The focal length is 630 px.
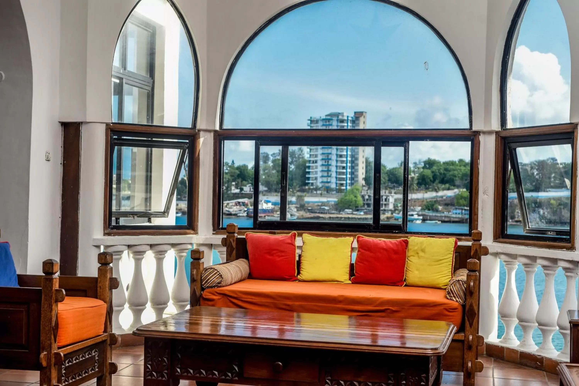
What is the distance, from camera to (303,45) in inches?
235

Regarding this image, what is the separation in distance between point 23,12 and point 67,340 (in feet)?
8.33

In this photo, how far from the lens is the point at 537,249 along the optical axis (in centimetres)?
504

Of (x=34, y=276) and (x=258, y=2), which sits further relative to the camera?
(x=258, y=2)

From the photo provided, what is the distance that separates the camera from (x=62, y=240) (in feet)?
17.5

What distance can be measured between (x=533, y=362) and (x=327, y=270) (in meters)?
1.78

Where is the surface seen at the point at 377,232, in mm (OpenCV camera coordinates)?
(806, 359, 5797)

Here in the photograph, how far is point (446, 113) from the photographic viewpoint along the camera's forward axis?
18.7ft

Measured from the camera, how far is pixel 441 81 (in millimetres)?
5703

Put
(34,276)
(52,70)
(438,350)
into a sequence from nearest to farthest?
(438,350) → (34,276) → (52,70)

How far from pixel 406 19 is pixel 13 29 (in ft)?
10.9

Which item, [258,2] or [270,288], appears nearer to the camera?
[270,288]

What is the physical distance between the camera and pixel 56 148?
5.27 m

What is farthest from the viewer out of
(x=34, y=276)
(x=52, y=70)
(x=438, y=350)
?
(x=52, y=70)

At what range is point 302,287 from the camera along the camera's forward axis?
4.92 m

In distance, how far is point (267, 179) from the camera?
6.05 metres

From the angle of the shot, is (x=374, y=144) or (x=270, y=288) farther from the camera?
(x=374, y=144)

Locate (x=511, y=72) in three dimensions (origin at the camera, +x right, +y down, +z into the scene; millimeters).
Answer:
(1912, -1042, 5426)

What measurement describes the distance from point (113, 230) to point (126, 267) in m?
0.54

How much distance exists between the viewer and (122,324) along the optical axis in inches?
224

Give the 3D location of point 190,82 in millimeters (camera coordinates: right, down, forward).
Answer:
(-938, -1042, 5949)

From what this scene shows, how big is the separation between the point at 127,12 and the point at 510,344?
4300 mm

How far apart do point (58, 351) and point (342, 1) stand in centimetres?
392
